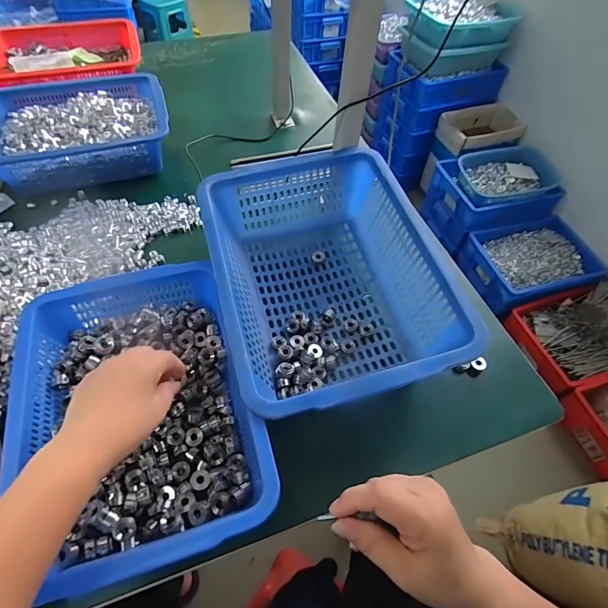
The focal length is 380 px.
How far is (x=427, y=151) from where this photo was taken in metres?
1.914

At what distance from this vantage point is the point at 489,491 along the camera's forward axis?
1.260 metres

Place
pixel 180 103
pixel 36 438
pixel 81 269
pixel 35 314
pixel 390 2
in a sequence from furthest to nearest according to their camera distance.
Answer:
pixel 390 2
pixel 180 103
pixel 81 269
pixel 35 314
pixel 36 438

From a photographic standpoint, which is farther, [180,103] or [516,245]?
[516,245]

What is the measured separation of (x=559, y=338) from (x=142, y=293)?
131.0 centimetres

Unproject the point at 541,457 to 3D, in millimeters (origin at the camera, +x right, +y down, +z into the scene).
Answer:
(698, 453, 1114)

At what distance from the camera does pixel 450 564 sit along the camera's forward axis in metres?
0.266

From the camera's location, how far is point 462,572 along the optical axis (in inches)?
10.59

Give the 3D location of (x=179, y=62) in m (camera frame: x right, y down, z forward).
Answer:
(-0.333, -0.650, 1.017)

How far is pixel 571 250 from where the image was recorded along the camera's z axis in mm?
1508

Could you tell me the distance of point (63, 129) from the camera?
687mm

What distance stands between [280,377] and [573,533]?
0.855m

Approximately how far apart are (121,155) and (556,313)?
1429mm

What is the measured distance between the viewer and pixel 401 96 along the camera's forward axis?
1722 millimetres

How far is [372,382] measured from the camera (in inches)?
15.39

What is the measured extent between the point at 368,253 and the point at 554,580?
0.922 metres

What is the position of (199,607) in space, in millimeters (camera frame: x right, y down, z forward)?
(-256, 742, 925)

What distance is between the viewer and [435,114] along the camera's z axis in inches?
66.92

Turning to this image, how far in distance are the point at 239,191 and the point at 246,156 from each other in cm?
24.6

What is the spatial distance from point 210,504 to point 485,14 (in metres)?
2.109

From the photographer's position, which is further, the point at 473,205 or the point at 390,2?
the point at 390,2

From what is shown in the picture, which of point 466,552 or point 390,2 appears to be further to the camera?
point 390,2

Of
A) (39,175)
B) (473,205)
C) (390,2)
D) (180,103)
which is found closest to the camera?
(39,175)
